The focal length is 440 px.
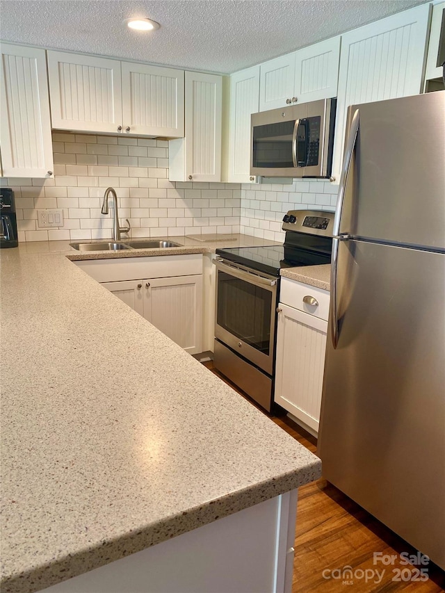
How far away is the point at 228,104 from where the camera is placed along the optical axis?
130 inches

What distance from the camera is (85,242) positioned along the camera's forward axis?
3.22 m

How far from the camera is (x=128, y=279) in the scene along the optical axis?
9.57 feet

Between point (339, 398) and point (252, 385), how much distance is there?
0.98 metres

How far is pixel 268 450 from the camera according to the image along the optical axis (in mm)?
764

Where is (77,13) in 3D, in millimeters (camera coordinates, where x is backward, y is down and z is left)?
(-2111, -1344, 689)

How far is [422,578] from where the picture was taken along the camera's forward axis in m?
1.62

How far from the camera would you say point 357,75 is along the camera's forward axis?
7.26 feet

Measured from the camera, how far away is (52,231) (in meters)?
3.15

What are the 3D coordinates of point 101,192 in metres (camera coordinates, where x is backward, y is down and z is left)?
(-3.26, -0.76, 0.89)

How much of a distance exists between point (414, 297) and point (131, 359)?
3.19 ft

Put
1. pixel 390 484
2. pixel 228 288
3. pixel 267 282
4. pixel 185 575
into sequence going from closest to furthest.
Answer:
pixel 185 575, pixel 390 484, pixel 267 282, pixel 228 288

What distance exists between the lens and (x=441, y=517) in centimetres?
151

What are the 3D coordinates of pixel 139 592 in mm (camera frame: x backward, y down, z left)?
(-671, 447, 125)

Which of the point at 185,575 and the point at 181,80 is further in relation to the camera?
the point at 181,80

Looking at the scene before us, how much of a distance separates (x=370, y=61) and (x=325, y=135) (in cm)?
40

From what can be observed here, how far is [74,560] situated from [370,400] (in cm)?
141

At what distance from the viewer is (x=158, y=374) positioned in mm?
1046

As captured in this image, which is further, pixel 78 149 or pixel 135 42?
pixel 78 149

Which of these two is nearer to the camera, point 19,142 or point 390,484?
point 390,484

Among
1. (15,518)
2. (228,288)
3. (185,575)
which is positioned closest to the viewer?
(15,518)

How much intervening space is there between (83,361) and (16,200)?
2.29m

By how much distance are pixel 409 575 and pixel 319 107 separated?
220 cm
